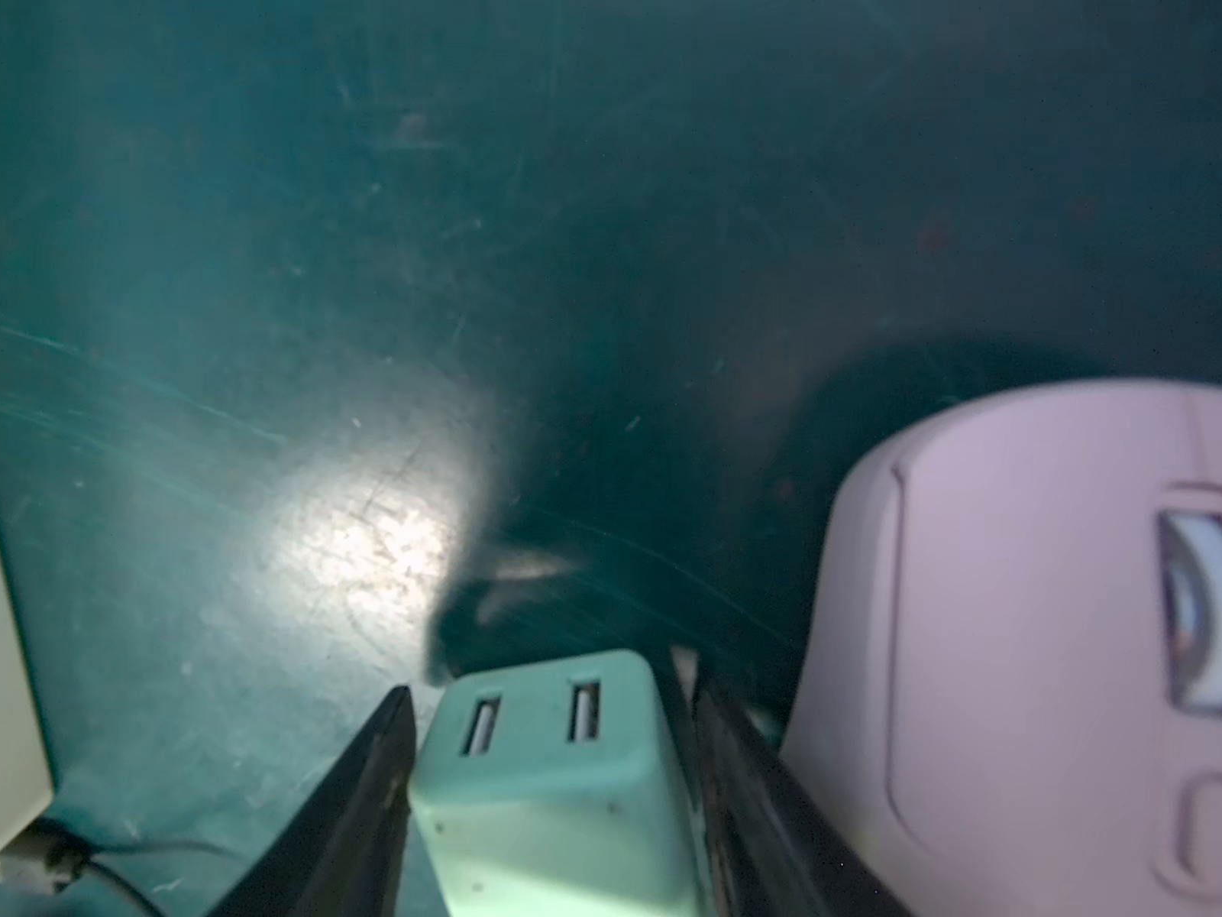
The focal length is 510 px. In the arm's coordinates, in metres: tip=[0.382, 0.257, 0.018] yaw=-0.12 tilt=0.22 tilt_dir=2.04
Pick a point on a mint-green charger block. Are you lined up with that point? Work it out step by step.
Mint-green charger block: pixel (547, 791)
Going straight down, the gripper lands at: (572, 729)
Error right in the image ≈ -0.001 m
Error up in the image ≈ 0.012 m (measured in the arm's xy plane; from this camera angle, the point appears below the landing spot)
Image right, in the arm's axes = (cos(yaw), sin(yaw)) = (cos(-0.12), sin(-0.12)) = (0.993, -0.120)
Image up, in the arm's axes = (-sin(yaw), cos(yaw)) = (0.120, 0.993)
Move = error right · image right + error up · image up = -0.001 · (0.993, -0.120) + 0.012 · (0.120, 0.993) = (0.000, 0.012) m
Goal = tip + move = (0.382, 0.257) + (0.000, 0.012) = (0.382, 0.269) m
Length of the move = √(0.000² + 0.012²) = 0.012 m
Lined up (within 0.02 m)? 0.012 < 0.02, so yes
